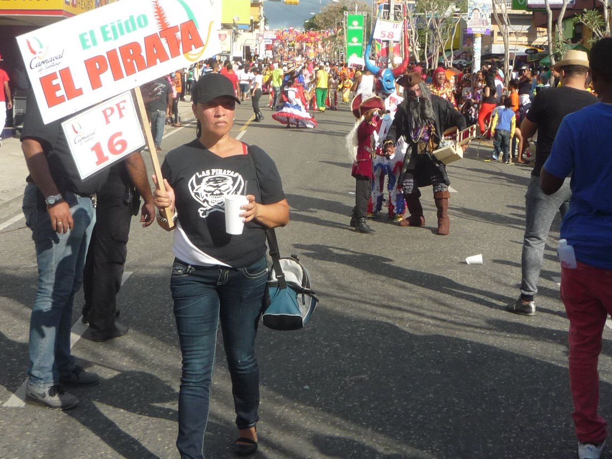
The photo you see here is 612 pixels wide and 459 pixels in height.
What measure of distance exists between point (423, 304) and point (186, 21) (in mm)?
3317

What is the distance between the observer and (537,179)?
21.4ft

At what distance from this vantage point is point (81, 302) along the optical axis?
7196mm

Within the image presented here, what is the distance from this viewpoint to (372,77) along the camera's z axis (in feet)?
43.4

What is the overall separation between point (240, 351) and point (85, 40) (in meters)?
1.63

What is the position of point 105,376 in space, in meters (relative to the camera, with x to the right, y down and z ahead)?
(-1.14, 0.84, 5.55)

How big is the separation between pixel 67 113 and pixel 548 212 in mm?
3427

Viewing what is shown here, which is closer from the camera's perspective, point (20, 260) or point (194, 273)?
point (194, 273)

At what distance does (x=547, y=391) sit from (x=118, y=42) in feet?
9.55

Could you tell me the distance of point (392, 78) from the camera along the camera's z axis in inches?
458

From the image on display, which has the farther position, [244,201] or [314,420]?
[314,420]

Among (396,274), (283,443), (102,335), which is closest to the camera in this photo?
(283,443)

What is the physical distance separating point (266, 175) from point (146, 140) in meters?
0.78

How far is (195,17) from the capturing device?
15.4 feet

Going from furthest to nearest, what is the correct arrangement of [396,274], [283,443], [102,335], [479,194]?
[479,194], [396,274], [102,335], [283,443]

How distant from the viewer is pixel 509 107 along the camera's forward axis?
19243 mm

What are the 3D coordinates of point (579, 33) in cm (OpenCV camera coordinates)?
(1327, -953, 4591)

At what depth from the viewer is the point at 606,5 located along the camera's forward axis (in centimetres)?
2678

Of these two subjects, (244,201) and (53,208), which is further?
(53,208)

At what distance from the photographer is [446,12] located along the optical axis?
183 feet

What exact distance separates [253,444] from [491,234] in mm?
6653

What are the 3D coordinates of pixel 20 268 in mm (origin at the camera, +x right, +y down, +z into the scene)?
(-2536, 342, 8592)

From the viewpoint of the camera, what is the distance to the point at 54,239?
488 centimetres
